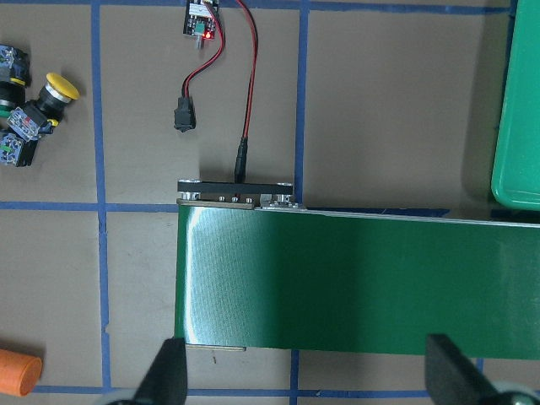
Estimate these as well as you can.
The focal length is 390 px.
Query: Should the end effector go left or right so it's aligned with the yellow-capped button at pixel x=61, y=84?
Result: left
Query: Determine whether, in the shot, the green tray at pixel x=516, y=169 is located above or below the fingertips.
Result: above
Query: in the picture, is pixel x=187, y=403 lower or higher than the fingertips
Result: lower
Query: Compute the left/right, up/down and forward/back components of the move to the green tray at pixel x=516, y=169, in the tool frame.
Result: right: 280 millimeters; up: 64 millimeters; forward: 322 millimeters
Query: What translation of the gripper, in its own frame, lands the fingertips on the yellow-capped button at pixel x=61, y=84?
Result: left: 246 millimeters; up: 157 millimeters; forward: 285 millimeters
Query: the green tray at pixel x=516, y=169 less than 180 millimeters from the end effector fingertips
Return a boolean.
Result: false
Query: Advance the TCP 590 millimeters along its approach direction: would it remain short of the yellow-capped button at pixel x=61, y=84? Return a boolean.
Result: false
